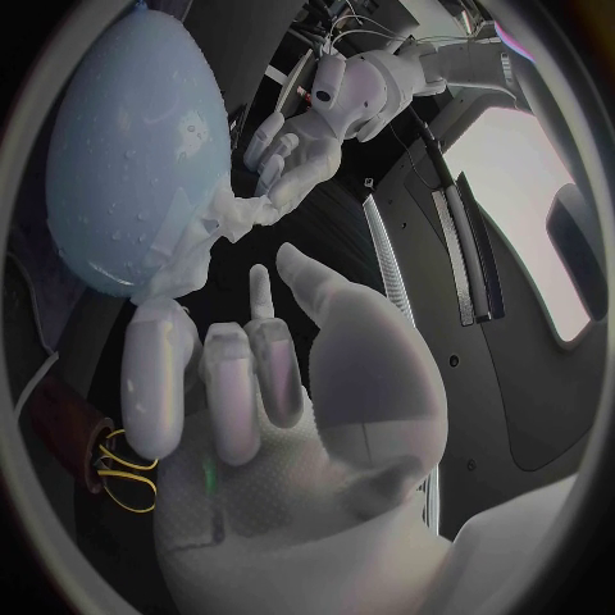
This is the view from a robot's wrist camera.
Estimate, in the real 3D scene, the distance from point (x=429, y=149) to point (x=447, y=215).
I'd say 20.7 cm.

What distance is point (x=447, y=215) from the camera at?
Depth: 40.0 cm.

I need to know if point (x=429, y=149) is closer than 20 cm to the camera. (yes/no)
No.

